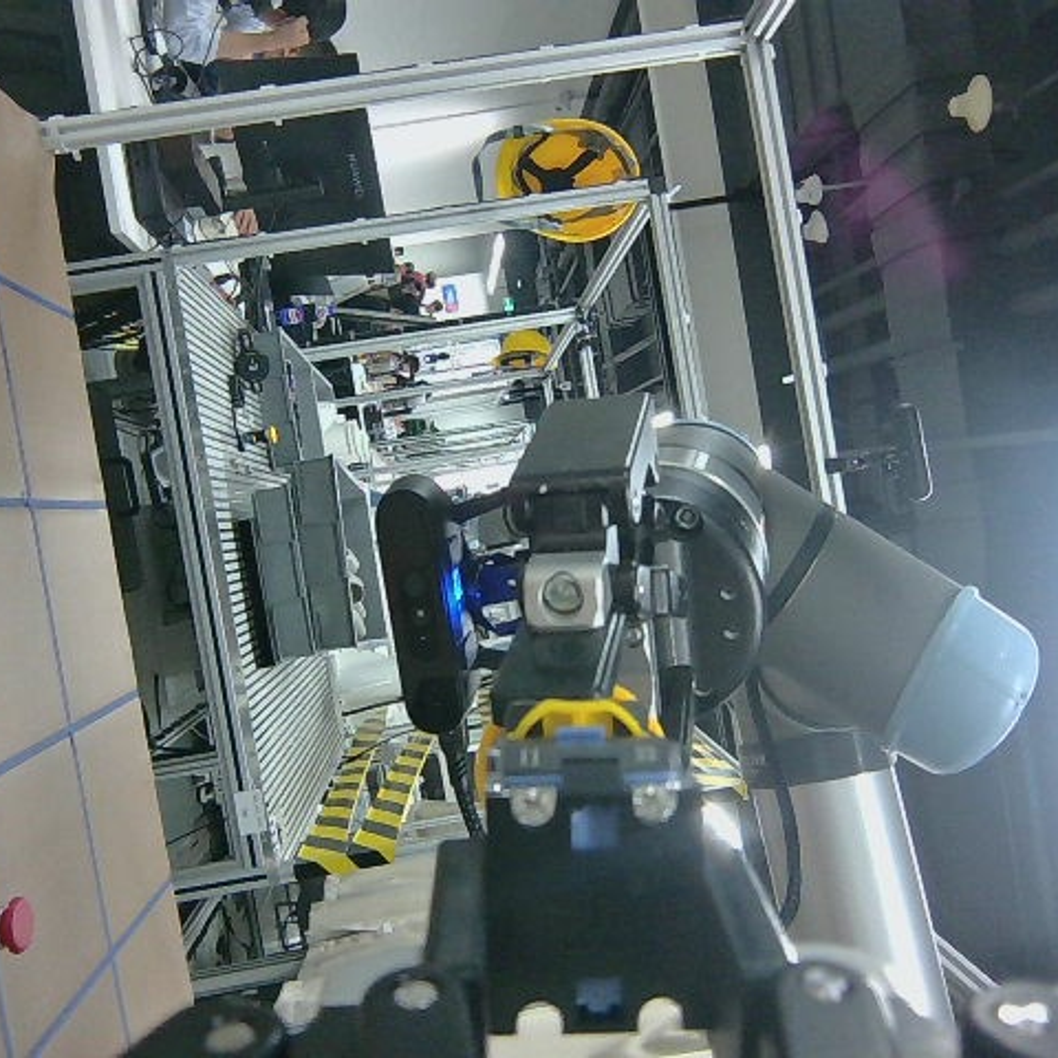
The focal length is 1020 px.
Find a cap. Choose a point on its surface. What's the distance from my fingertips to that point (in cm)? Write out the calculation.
Where the fingertips would meet: at (586, 899), depth ≈ 16.0 cm
Cap: at (18, 915), depth ≈ 72.1 cm
Ahead = object depth − fingertip depth = 72.1 − 16.0 = 56.1 cm
Right of the fingertips ≈ -35.7 cm
Down from the fingertips ≈ 21.3 cm
Straight-line distance = √(ahead² + right² + down²) = √(56.1² + (-35.7)² + 21.3²) = 69.8 cm
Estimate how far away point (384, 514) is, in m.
0.343
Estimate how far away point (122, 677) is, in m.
1.241
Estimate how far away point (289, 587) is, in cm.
210.2
